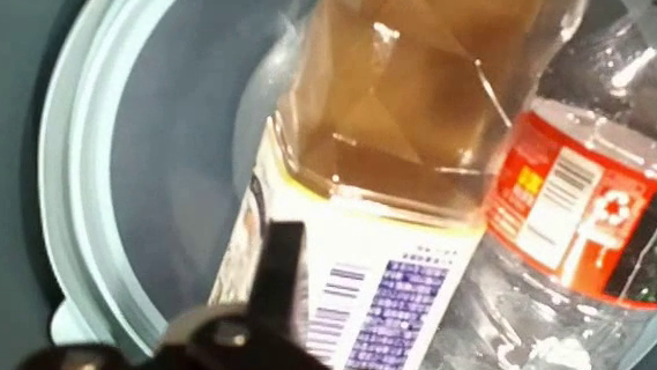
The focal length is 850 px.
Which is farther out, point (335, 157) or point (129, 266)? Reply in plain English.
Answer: Between point (335, 157) and point (129, 266), the greater distance from the camera belongs to point (129, 266).
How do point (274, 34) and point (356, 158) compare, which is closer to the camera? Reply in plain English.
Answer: Of point (274, 34) and point (356, 158), nearest the camera position is point (356, 158).
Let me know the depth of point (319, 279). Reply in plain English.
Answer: The camera sees point (319, 279) at a depth of 8.8 inches.
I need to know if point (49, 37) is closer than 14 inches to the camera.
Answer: Yes.
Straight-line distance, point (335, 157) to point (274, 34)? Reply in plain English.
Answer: A straight line from point (335, 157) to point (274, 34) would be 2.6 inches long.
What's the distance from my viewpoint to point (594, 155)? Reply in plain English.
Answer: From the viewpoint of this photo, point (594, 155) is 8.8 inches away.
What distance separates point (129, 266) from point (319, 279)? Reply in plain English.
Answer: In the real scene, point (129, 266) and point (319, 279) are separated by 3.4 inches, point to point.
